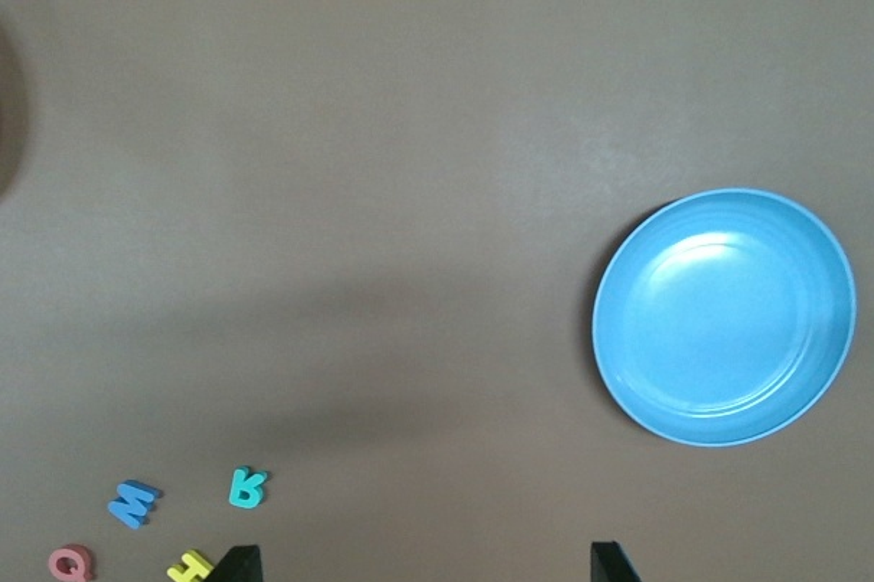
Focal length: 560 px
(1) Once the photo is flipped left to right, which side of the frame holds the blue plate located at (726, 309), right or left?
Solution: left
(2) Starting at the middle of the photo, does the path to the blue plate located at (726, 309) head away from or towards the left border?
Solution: away from
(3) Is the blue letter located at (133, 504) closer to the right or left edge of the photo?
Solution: left
